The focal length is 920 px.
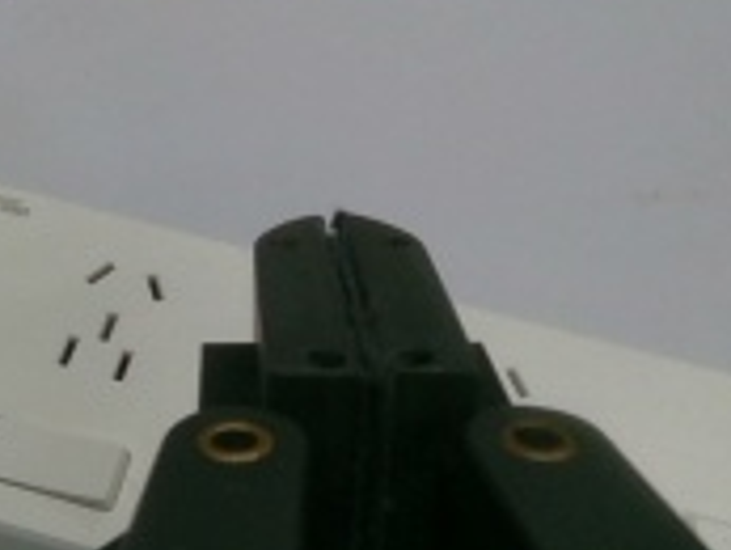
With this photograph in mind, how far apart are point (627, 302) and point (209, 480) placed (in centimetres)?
23.3

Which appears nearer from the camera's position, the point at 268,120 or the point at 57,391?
the point at 57,391

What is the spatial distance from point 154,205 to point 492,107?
12.9 centimetres

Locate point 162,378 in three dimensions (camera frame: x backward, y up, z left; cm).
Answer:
(-19.9, -2.3, 4.5)

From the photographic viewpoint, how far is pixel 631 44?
14.67 inches

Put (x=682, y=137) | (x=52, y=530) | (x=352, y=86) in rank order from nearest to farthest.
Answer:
1. (x=52, y=530)
2. (x=352, y=86)
3. (x=682, y=137)

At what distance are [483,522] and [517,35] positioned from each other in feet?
1.025

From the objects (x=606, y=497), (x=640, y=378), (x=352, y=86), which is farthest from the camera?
(x=352, y=86)

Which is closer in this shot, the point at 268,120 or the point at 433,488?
the point at 433,488

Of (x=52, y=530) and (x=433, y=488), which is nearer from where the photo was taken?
(x=433, y=488)

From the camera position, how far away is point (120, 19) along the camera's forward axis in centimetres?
31.6

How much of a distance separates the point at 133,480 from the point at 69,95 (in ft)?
0.495

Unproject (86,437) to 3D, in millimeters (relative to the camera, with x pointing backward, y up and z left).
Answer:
(-186, -34, 58)

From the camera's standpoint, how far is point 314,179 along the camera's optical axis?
28.7 cm

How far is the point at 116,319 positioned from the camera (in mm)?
208

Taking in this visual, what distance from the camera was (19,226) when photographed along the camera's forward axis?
21.6 centimetres

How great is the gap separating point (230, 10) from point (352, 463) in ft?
0.918

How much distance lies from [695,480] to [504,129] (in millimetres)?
145

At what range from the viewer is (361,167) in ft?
0.969

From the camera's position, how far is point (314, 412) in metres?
0.079

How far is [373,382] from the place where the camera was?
0.080 metres

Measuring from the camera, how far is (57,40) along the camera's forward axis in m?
0.301

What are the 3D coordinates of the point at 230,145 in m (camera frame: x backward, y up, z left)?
(-0.287, 0.041, 0.043)
